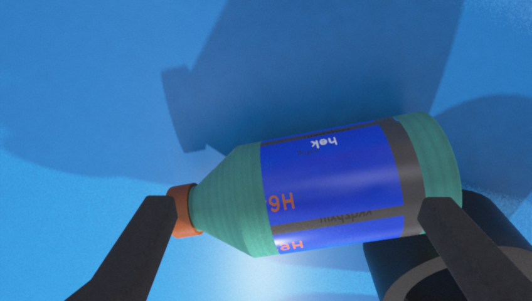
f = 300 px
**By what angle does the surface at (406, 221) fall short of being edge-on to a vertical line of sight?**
88 degrees

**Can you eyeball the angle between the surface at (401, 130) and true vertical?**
7 degrees

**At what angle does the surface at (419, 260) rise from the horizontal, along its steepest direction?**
89 degrees

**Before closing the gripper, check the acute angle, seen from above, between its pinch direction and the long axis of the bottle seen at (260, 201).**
12 degrees

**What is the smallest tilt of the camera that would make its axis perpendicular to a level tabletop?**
35 degrees

